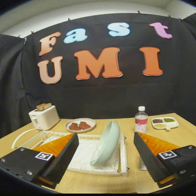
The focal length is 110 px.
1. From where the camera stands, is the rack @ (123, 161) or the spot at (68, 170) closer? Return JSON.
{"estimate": "rack @ (123, 161)"}
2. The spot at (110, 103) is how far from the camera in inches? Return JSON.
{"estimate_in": 30.2}
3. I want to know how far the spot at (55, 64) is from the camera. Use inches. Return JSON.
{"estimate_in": 31.6}
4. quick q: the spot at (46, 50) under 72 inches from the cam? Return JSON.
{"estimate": true}
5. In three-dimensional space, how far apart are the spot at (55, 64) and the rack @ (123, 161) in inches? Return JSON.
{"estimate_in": 34.3}
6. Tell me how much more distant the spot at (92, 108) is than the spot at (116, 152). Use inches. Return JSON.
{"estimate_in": 17.4}
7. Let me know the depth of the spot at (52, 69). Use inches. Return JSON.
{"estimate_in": 32.3}
